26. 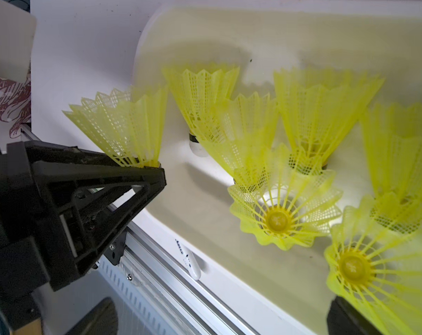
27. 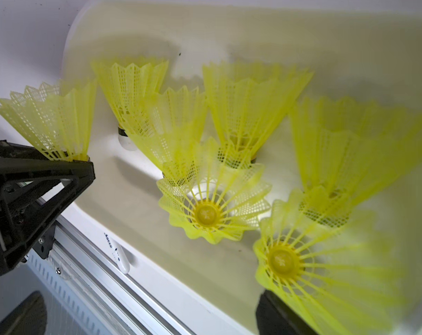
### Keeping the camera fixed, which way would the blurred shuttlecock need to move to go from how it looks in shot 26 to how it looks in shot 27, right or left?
left

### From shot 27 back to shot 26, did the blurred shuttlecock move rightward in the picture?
yes

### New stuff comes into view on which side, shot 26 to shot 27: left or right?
right

